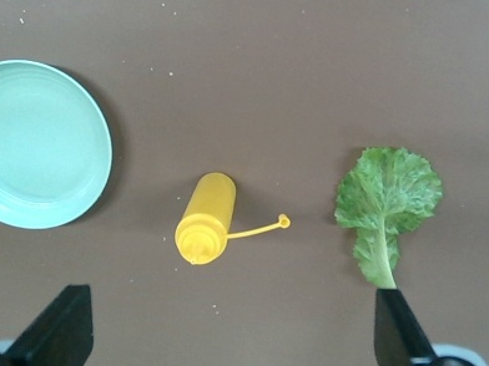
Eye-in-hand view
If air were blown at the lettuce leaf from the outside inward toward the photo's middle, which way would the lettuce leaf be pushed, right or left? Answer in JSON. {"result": "left"}
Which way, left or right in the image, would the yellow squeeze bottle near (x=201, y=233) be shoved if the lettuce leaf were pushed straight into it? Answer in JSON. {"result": "left"}
